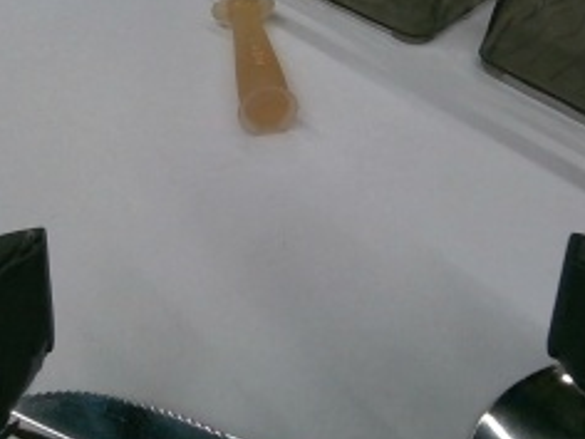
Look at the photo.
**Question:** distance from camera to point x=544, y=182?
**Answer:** About 18.2 centimeters.

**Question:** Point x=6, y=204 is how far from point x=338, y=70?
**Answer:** About 13.4 centimeters.

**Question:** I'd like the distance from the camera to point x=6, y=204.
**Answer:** About 16.9 centimeters.

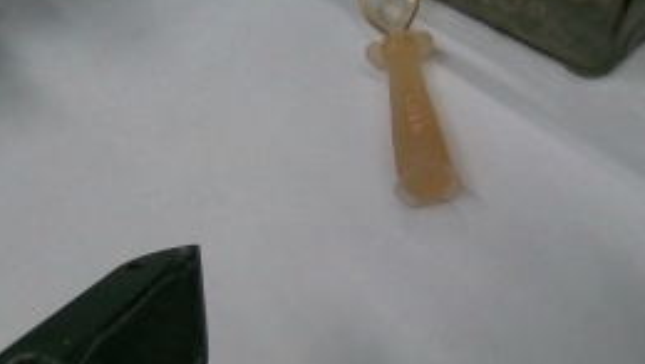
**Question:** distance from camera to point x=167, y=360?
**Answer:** About 7.7 centimeters.

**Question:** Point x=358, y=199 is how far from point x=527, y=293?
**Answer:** About 6.4 centimeters.

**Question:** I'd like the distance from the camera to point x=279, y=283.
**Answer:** About 17.2 centimeters.

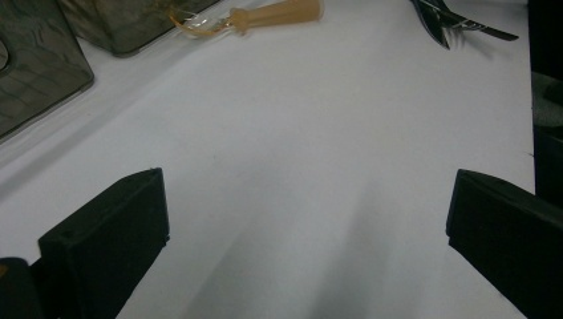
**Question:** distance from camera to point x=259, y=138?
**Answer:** About 16.9 centimeters.

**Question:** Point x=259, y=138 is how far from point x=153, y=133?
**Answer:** About 6.1 centimeters.

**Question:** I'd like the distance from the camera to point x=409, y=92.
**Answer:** About 21.0 centimeters.

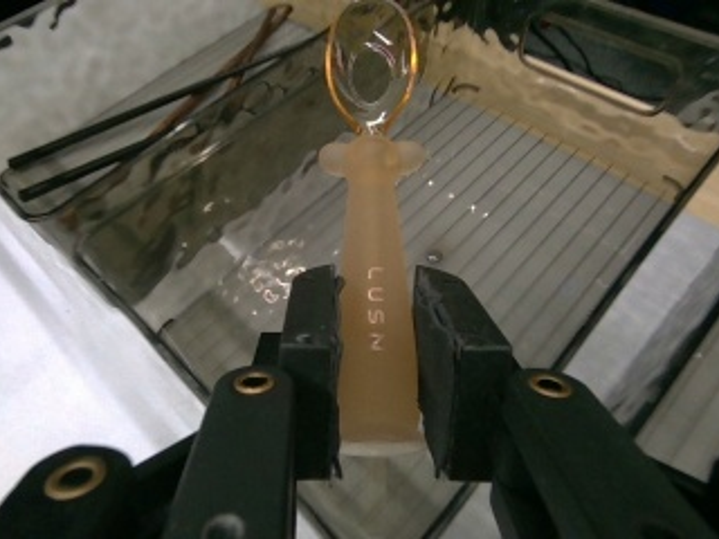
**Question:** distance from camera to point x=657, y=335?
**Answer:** About 22.4 centimeters.

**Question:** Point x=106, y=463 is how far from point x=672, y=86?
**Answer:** About 29.0 centimeters.

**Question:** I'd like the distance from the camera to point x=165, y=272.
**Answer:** About 23.6 centimeters.

